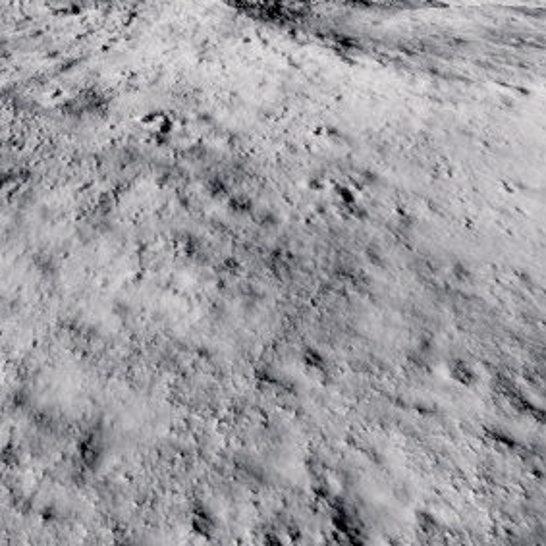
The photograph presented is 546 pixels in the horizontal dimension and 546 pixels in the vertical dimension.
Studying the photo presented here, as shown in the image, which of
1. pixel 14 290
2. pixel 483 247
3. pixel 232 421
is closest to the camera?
pixel 232 421

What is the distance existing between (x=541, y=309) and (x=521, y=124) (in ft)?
41.9

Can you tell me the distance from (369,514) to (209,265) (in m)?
7.71

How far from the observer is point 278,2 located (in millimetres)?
44939

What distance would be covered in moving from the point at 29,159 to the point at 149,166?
346cm

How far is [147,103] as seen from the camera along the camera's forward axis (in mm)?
24824

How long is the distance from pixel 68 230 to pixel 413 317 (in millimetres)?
8540

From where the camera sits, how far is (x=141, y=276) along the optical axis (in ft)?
45.6

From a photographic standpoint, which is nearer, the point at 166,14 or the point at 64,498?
the point at 64,498

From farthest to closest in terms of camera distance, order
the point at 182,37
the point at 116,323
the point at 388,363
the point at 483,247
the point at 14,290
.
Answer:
the point at 182,37
the point at 483,247
the point at 14,290
the point at 116,323
the point at 388,363

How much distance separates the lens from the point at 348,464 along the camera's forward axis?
884 cm

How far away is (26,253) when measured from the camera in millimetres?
14817

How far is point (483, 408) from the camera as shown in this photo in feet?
32.5

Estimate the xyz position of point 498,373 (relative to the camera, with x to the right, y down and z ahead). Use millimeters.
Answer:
(4132, 1823, 10782)

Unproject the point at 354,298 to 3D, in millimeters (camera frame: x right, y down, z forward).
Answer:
(1751, 590, 13162)

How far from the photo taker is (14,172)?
18927 mm

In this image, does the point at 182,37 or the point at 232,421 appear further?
the point at 182,37

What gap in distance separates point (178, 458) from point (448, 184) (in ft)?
41.8

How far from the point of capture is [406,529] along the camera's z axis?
25.2ft

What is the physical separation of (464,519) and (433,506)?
466 millimetres

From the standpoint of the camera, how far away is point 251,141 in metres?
21.4

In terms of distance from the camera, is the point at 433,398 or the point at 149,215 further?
the point at 149,215

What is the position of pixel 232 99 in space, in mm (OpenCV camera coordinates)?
(-1343, -6190, 25490)
